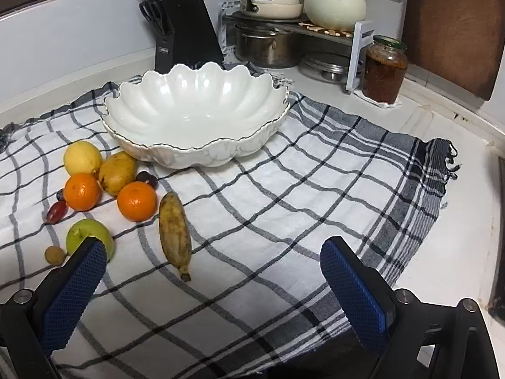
**Question:** Sweeping the banana closer to the green apple: fingers go on which side of the banana, left or right, in the camera view?
**Answer:** right

**Question:** If things can only be pushed leftward in the camera's view, which of the lemon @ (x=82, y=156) or the banana should be pushed to widen the gap between them?
**Answer:** the lemon

**Question:** Which of the lemon or the green apple has the larger y coordinate if y increases upward in the image?
**Answer:** the lemon

**Question:** If the green apple were knocked straight sideways toward the farther of the photo's left and right edges, which edge would it head for, left or right?
**Answer:** right

